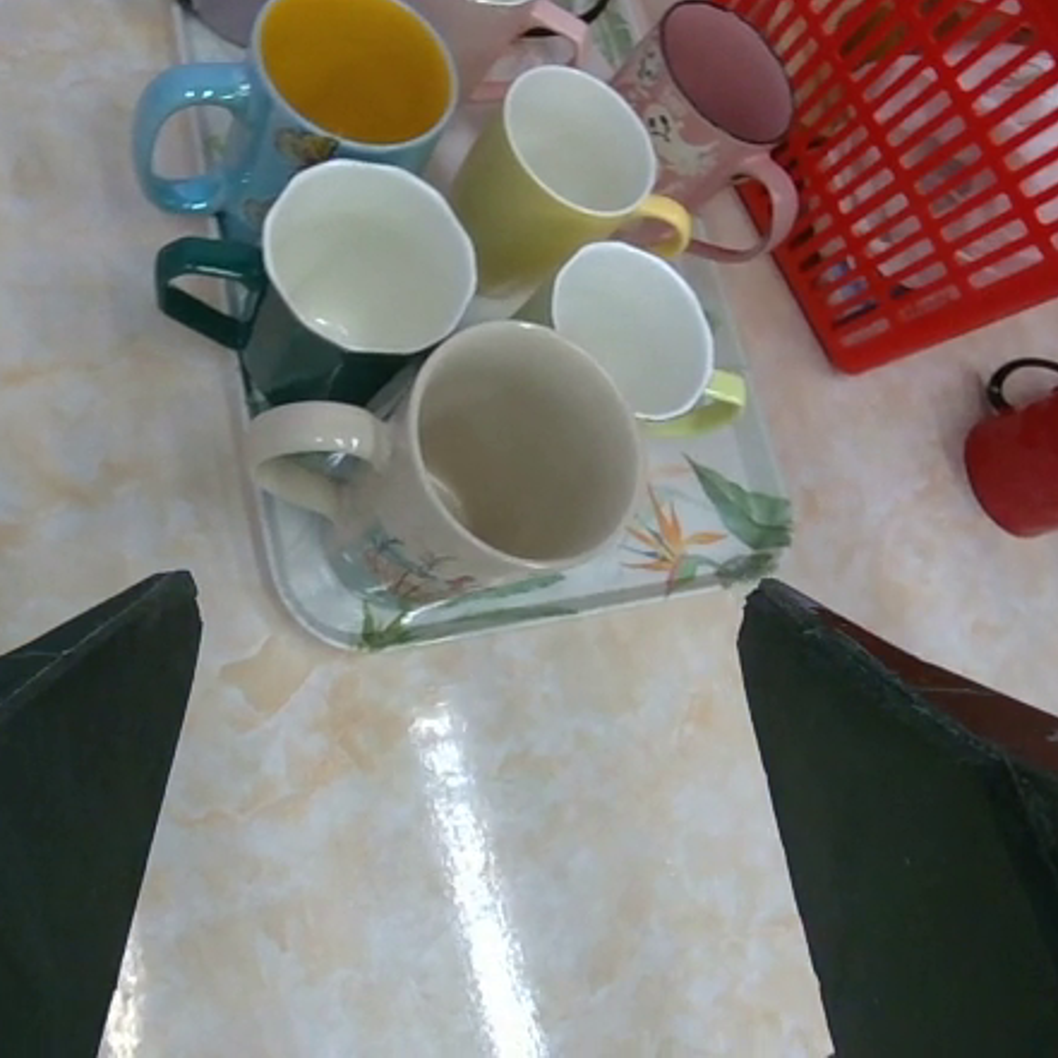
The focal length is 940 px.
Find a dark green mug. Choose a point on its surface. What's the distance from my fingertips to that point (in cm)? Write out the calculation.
Where the fingertips would meet: pixel (461, 604), depth ≈ 14.9 cm
Dark green mug: pixel (361, 277), depth ≈ 36.9 cm
Forward = object depth − fingertip depth = 36.9 − 14.9 = 22.0 cm
Right of the fingertips ≈ -3.8 cm
Down from the fingertips ≈ -10.0 cm
Distance = √(forward² + right² + down²) = √(22.0² + (-3.8)² + (-10.0)²) = 24.5 cm
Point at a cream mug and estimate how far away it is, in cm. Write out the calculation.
Location: (505, 471)
Edge pixels: (331, 524), (624, 405)
Apparent size = √((624 − 331)² + (524 − 405)²) = 316 px
Actual size ≈ 12.8 cm
Distance = focal length × actual size ÷ apparent size = 940 × 12.8 ÷ 316 = 38.1 cm
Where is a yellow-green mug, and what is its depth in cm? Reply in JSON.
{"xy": [557, 171], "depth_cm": 44.7}
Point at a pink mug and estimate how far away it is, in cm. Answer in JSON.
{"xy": [708, 87], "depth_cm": 46.1}
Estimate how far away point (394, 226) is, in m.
0.374
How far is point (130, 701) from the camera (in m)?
0.122
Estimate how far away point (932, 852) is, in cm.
8.7
